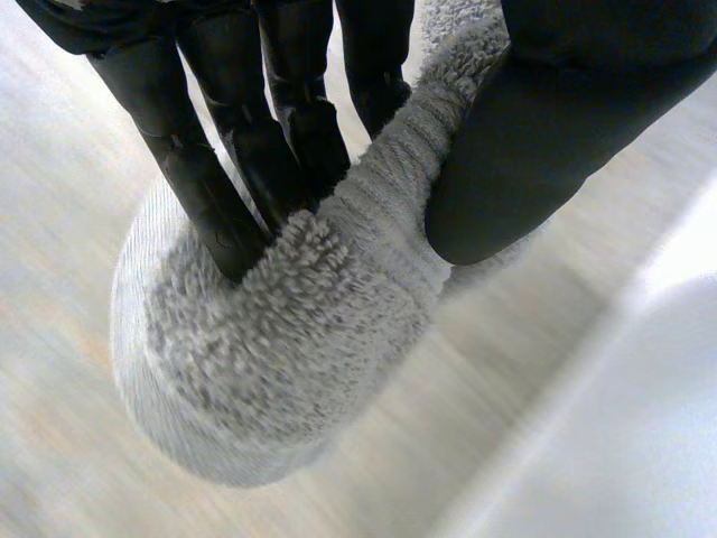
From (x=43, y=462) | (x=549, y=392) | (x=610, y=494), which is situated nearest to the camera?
(x=610, y=494)

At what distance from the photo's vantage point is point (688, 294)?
1.722 feet

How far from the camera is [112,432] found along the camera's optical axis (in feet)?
1.627

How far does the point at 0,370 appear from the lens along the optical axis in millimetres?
494

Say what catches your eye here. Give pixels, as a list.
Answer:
- towel (292, 337)

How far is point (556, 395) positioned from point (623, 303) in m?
0.173

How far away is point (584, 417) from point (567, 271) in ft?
0.697

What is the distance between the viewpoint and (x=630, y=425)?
423mm

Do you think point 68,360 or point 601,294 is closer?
point 68,360

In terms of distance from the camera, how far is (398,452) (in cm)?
53.5

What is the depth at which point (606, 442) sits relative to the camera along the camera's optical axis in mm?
430

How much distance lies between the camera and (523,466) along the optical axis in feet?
1.704

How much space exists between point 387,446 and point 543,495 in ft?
0.589

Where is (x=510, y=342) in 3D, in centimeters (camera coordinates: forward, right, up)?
(58.8, 20.2, -9.3)

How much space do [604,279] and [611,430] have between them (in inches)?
10.29

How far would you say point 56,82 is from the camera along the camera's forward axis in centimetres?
57.9

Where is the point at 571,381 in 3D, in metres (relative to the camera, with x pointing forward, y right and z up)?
(0.585, 0.284, -0.146)

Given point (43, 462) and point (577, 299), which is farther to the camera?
point (577, 299)
